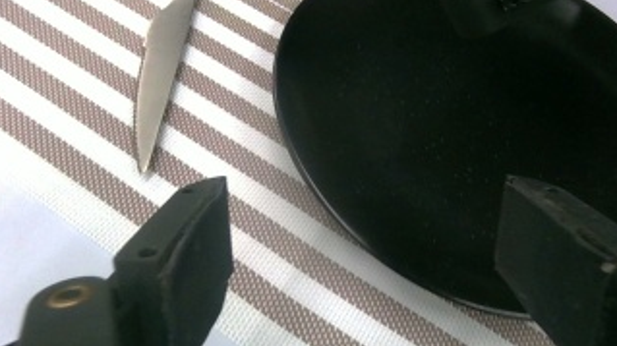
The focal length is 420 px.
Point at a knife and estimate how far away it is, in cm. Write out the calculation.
Pixel: (165, 41)
Edges: (146, 51), (179, 60)
Apparent size = √((179 − 146)² + (60 − 51)²) = 34 px
True size ≈ 1.8 cm
Depth = focal length × true size / apparent size = 420 × 1.8 / 34 = 22.2 cm
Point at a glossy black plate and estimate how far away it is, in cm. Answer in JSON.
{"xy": [424, 113], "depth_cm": 21.4}
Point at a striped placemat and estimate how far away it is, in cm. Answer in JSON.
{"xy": [28, 51], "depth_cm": 20.5}
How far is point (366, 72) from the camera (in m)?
0.220
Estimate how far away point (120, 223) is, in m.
0.172
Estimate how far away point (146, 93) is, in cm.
19.9
